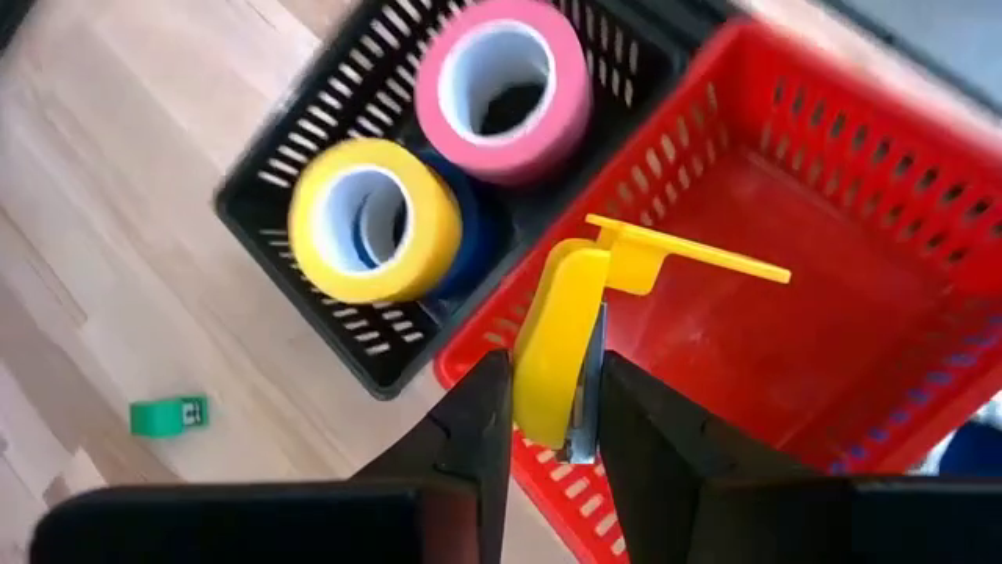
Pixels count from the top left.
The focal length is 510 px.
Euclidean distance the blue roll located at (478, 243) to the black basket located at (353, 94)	81 mm
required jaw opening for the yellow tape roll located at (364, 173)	66 mm
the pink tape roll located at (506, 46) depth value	182 mm
